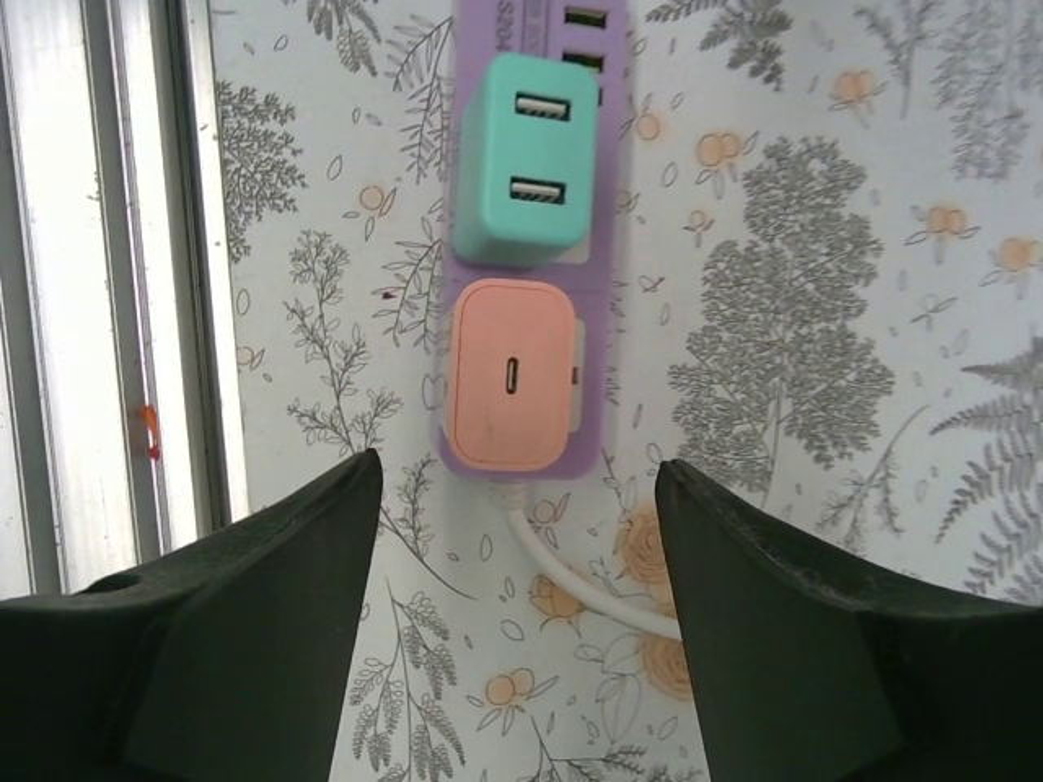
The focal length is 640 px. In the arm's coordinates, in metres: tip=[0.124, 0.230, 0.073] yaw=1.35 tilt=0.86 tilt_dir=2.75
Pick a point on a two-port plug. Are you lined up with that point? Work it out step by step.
Two-port plug: at (522, 155)
Going straight down, the gripper lands at: (517, 470)
Offset right in the image ≈ -0.001 m
Offset up in the image ≈ 0.068 m
Image right, in the arm's axes = (cos(yaw), sin(yaw)) = (cos(1.35), sin(1.35)) = (0.219, 0.976)
Image up, in the arm's axes = (-sin(yaw), cos(yaw)) = (-0.976, 0.219)
Move = offset right × image right + offset up × image up = -0.001 × (0.219, 0.976) + 0.068 × (-0.976, 0.219) = (-0.067, 0.014) m
Target = tip + move = (0.124, 0.230) + (-0.067, 0.014) = (0.057, 0.244) m
Distance to move = √((-0.067)² + 0.014²) = 0.068 m
Lined up (within 0.02 m)? 0.068 ≥ 0.02, so no
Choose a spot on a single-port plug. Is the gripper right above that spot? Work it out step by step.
Single-port plug: at (509, 372)
Going straight down, the gripper lands at: (517, 470)
Offset right in the image ≈ -0.003 m
Offset up in the image ≈ 0.023 m
Image right, in the arm's axes = (cos(yaw), sin(yaw)) = (cos(1.35), sin(1.35)) = (0.219, 0.976)
Image up, in the arm's axes = (-sin(yaw), cos(yaw)) = (-0.976, 0.219)
Move = offset right × image right + offset up × image up = -0.003 × (0.219, 0.976) + 0.023 × (-0.976, 0.219) = (-0.023, 0.002) m
Target = tip + move = (0.124, 0.230) + (-0.023, 0.002) = (0.101, 0.232) m
Distance to move = √((-0.023)² + 0.002²) = 0.023 m
Lined up (within 0.02 m)? 0.023 ≥ 0.02, so no
